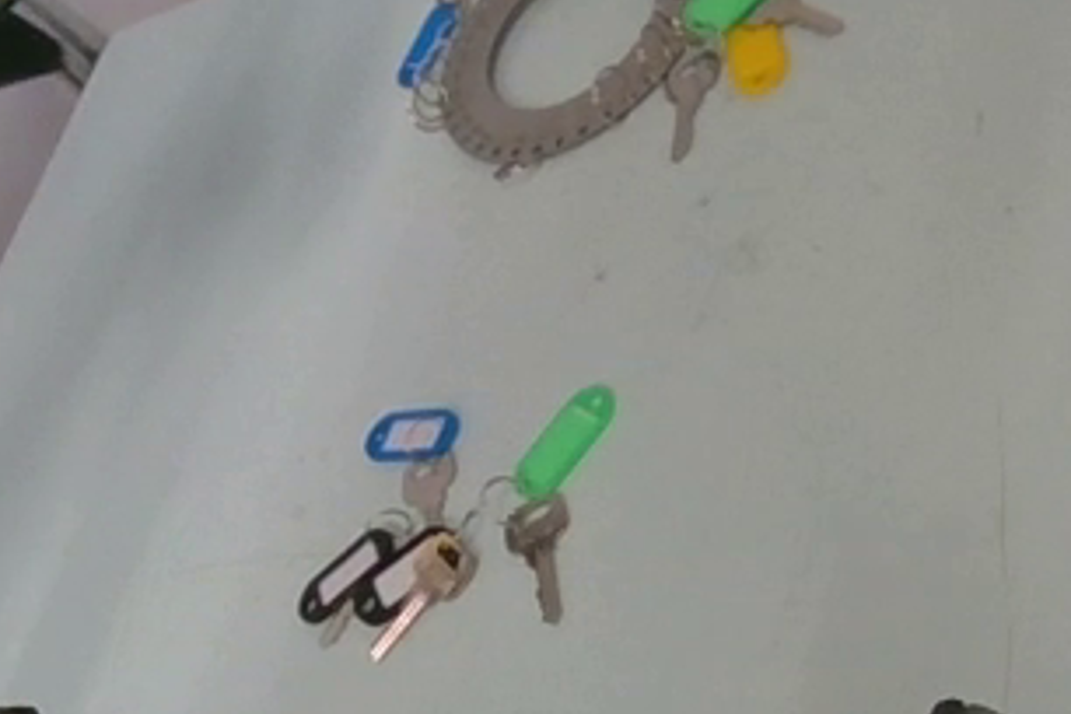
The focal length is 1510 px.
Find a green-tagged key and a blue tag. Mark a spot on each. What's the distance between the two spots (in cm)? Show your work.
Green-tagged key: pixel (572, 432), depth ≈ 54.4 cm
Blue tag: pixel (407, 435), depth ≈ 60.0 cm
Gap in the image plane ≈ 6.2 cm
Depth gap = 60.0 - 54.4 = 5.6 cm
Total distance = √(gap in the image plane² + depth gap²) = √(6.2² + 5.6²) = 8.4 cm
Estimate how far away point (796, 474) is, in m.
0.476
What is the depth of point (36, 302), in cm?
86.5
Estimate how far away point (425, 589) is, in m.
0.551
